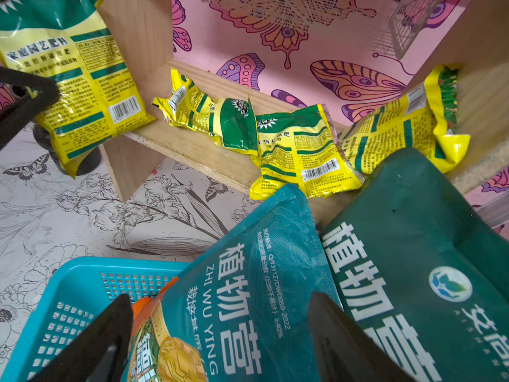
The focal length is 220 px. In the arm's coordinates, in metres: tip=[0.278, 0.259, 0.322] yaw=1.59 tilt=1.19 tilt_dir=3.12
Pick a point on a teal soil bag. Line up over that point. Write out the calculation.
Teal soil bag: at (443, 291)
Spot straight below the gripper: (208, 345)
Error right in the image ~ 0.143 m
Error up in the image ~ 0.020 m
Image right, in the arm's axes = (cos(yaw), sin(yaw)) = (cos(1.59), sin(1.59)) = (-0.019, 1.000)
Image up, in the arm's axes = (-sin(yaw), cos(yaw)) = (-1.000, -0.019)
Move = error right * image right + error up * image up = 0.143 * (-0.019, 1.000) + 0.020 * (-1.000, -0.019) = (-0.023, 0.143) m
Goal = tip + move = (0.278, 0.259) + (-0.023, 0.143) = (0.255, 0.402) m
Distance to move = sqrt((-0.023)**2 + 0.143**2) = 0.145 m
Lined up before moving (within 0.02 m)? 0.145 >= 0.02, so no
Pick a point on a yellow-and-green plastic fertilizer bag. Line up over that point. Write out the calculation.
Yellow-and-green plastic fertilizer bag: at (42, 27)
Spot straight below the gripper: (208, 345)
Error right in the image ~ -0.158 m
Error up in the image ~ 0.184 m
Image right, in the arm's axes = (cos(yaw), sin(yaw)) = (cos(1.59), sin(1.59)) = (-0.019, 1.000)
Image up, in the arm's axes = (-sin(yaw), cos(yaw)) = (-1.000, -0.019)
Move = error right * image right + error up * image up = -0.158 * (-0.019, 1.000) + 0.184 * (-1.000, -0.019) = (-0.181, -0.161) m
Goal = tip + move = (0.278, 0.259) + (-0.181, -0.161) = (0.097, 0.098) m
Distance to move = sqrt((-0.181)**2 + (-0.161)**2) = 0.242 m
Lined up before moving (within 0.02 m)? 0.242 >= 0.02, so no
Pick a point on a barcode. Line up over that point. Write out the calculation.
Barcode: at (128, 107)
Spot straight below the gripper: (208, 345)
Error right in the image ~ -0.105 m
Error up in the image ~ 0.195 m
Image right, in the arm's axes = (cos(yaw), sin(yaw)) = (cos(1.59), sin(1.59)) = (-0.019, 1.000)
Image up, in the arm's axes = (-sin(yaw), cos(yaw)) = (-1.000, -0.019)
Move = error right * image right + error up * image up = -0.105 * (-0.019, 1.000) + 0.195 * (-1.000, -0.019) = (-0.193, -0.109) m
Goal = tip + move = (0.278, 0.259) + (-0.193, -0.109) = (0.085, 0.150) m
Distance to move = sqrt((-0.193)**2 + (-0.109)**2) = 0.222 m
Lined up before moving (within 0.02 m)? 0.222 >= 0.02, so no
